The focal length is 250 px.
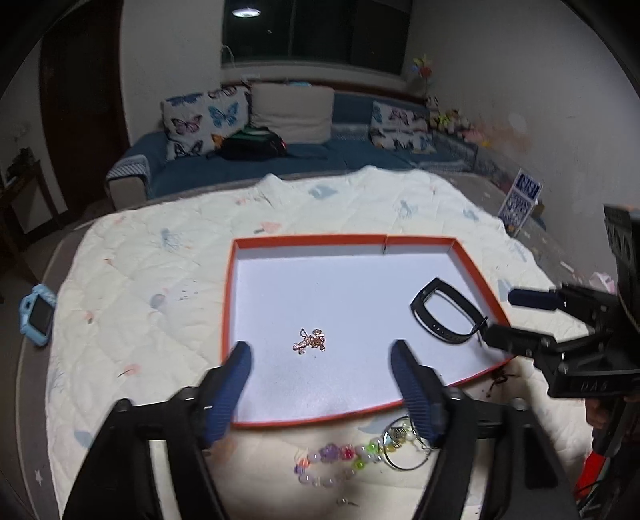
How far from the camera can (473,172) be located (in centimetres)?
158.1

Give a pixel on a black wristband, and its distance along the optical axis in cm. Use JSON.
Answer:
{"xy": [446, 314], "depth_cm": 25.7}

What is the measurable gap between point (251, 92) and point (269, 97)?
0.460 feet

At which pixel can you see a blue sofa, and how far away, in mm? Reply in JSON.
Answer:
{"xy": [279, 156], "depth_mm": 1323}

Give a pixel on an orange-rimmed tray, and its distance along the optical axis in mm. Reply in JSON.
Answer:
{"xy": [230, 288], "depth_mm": 225}

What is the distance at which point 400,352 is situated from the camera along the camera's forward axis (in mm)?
103

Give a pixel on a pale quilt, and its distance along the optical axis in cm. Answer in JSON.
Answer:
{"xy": [159, 280], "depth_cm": 24.8}

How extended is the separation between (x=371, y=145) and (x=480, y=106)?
46.14 inches

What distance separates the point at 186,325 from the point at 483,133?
243.1 centimetres

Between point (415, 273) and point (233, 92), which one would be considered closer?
point (415, 273)

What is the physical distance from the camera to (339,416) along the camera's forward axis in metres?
0.152

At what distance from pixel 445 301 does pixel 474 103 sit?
2.365 m

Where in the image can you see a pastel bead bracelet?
(336,459)

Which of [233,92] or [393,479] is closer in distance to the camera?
[393,479]

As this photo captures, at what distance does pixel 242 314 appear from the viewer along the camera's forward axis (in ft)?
0.754

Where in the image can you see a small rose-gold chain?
[310,340]

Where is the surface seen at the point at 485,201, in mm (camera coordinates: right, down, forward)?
(427, -197, 512)

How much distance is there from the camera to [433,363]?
215mm

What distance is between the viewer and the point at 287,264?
27.9 cm

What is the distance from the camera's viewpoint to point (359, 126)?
1.770 metres

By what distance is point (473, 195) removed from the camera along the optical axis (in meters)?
0.521

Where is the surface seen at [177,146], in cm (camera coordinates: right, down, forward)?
(-94.0, -86.7, 125.1)

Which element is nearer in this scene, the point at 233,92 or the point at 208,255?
the point at 208,255
